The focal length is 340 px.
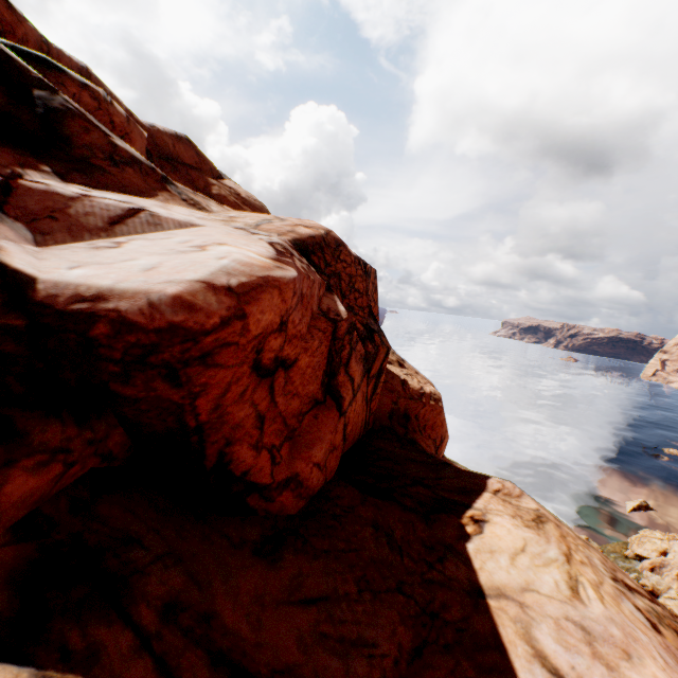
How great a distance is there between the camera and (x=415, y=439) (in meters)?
17.1

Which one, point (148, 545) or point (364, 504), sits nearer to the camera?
point (148, 545)

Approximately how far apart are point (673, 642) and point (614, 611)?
157cm

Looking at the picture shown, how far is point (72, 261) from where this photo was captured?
6570mm

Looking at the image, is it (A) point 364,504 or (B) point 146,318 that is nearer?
(B) point 146,318

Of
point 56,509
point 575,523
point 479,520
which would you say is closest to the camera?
point 56,509

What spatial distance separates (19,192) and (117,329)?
5.43 metres

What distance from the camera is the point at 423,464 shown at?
39.3ft

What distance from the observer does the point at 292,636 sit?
5332mm

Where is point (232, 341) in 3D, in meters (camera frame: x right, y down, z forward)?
(-1.84, 0.05, 5.87)

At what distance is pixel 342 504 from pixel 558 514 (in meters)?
39.3

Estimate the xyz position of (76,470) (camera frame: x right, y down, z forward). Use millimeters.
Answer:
(-4133, 2079, 5344)

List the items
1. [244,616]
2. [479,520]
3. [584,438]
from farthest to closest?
1. [584,438]
2. [479,520]
3. [244,616]

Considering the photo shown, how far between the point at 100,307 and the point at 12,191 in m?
4.82

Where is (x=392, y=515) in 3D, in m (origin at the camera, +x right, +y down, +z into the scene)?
(1.36, 4.50, 8.64)

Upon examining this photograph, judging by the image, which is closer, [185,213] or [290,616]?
[290,616]

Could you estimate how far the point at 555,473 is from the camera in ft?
150

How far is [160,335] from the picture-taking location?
5.20 metres

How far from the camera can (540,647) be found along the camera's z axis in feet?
19.4

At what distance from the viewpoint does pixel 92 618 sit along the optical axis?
4227 millimetres

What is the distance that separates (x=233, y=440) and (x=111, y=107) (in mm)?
16588

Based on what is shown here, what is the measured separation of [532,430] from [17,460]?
69.8 meters

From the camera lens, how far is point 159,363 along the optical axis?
540 centimetres
